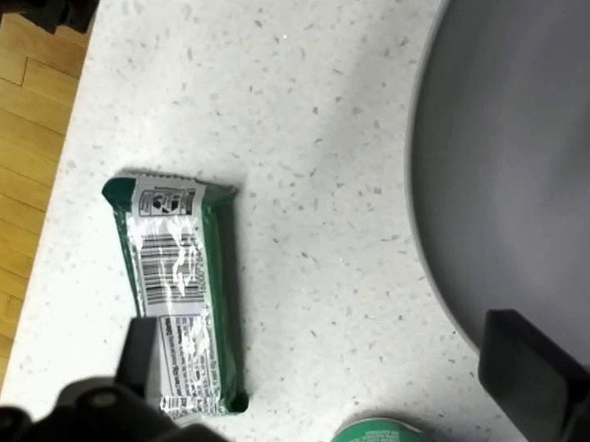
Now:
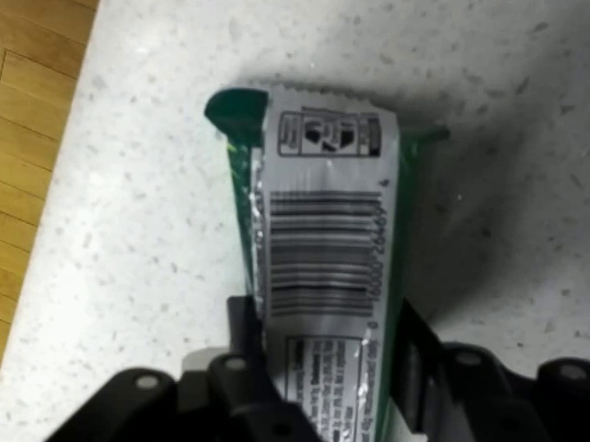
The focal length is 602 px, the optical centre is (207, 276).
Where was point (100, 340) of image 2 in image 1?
[78, 318]
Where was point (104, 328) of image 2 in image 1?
[80, 310]
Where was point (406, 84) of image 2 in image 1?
[248, 169]
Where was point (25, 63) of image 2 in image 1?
[44, 70]
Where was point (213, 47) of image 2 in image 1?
[136, 145]
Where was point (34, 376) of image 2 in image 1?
[37, 341]
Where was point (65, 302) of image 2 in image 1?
[55, 293]
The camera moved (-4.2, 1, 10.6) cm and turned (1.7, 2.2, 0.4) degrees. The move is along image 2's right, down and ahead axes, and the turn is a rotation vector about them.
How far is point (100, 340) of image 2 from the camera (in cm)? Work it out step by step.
In image 1: (78, 318)
Lens distortion: small
Corrected for the turn = (78, 318) rotated by (-1.7, -2.2, -0.4) degrees = (54, 337)
Shift in x = 54 − 100 = -46 px
Pixels from centre = 54 − 207 = -153 px
Depth = (focal length × move right − pixels from centre × move ahead) ÷ shift = (602 × (-4.2) − (-153) × 10.6) ÷ (-46) = (-2528.4 − (-1621.8)) ÷ (-46) = -906.6 ÷ (-46) = 19.7 cm
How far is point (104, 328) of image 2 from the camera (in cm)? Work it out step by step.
In image 1: (80, 310)
Lens distortion: small
Corrected for the turn = (80, 310) rotated by (-1.7, -2.2, -0.4) degrees = (56, 329)
Shift in x = 56 − 104 = -48 px
Pixels from centre = 56 − 207 = -151 px
Depth = (focal length × move right − pixels from centre × move ahead) ÷ shift = (602 × (-4.2) − (-151) × 10.6) ÷ (-48) = (-2528.4 − (-1600.6)) ÷ (-48) = -927.8 ÷ (-48) = 19.3 cm
